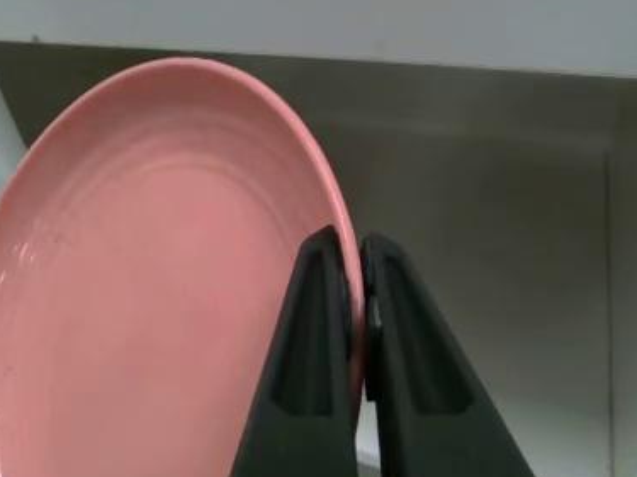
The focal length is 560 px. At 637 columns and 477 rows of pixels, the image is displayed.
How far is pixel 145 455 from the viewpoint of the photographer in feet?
0.494

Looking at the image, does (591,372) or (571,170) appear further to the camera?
(571,170)

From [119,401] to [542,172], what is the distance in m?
0.554

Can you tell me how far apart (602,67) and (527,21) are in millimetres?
25

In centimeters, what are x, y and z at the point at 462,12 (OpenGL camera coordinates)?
(4.1, 6.3, -15.9)

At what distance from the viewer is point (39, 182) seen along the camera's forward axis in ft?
0.591

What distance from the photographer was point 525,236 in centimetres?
53.5

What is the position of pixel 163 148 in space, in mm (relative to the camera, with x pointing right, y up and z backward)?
(-45, 26, -163)

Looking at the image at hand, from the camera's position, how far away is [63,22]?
0.210 metres

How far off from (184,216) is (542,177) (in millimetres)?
525

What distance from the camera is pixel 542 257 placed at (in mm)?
513

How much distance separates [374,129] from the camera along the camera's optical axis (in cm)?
70.7

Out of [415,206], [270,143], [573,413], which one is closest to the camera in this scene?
[270,143]

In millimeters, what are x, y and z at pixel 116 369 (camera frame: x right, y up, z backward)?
(-60, -39, -163)

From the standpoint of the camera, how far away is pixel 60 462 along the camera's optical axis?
16.4 cm

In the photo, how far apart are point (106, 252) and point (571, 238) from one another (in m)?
0.466

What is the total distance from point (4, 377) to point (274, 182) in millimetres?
114

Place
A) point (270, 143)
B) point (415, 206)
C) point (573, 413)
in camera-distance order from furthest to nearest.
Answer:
1. point (415, 206)
2. point (573, 413)
3. point (270, 143)

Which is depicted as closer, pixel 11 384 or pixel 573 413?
pixel 11 384

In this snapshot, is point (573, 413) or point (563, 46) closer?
point (563, 46)

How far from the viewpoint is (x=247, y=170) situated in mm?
145

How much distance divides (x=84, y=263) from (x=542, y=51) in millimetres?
152

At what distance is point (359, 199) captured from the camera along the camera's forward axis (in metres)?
0.612
